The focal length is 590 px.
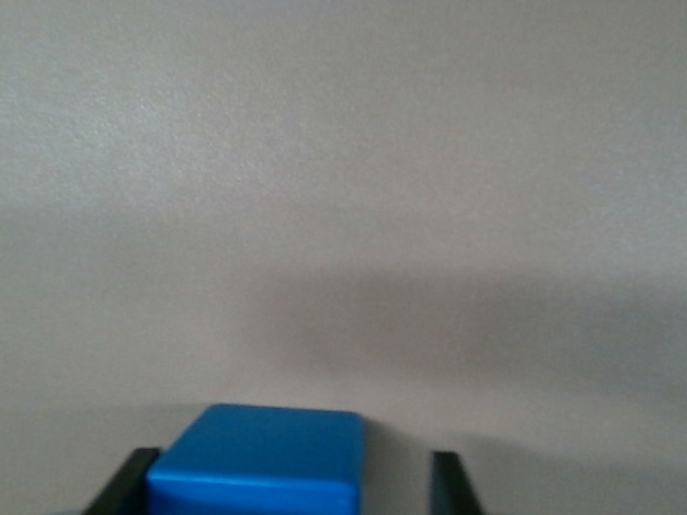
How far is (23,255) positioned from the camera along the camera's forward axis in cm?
17.5

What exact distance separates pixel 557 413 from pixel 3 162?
180 mm

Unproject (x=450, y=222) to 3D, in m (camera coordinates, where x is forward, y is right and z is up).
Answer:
(0.168, 0.031, 0.010)

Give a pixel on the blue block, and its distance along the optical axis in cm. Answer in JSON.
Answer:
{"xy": [254, 512], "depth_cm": 13.0}

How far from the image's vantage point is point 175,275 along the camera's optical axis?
0.173 metres

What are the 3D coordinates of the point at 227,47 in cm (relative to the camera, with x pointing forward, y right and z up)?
(16.8, -3.3, 6.0)

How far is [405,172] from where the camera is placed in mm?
168

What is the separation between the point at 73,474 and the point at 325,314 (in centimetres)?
9.4

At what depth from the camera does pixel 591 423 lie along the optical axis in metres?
0.169

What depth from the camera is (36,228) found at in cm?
17.4

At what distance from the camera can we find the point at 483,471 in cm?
17.2

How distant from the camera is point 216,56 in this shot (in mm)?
168

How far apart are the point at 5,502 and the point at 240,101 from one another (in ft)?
0.473

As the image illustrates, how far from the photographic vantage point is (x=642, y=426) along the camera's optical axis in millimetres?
169

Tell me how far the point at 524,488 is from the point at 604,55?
127 mm
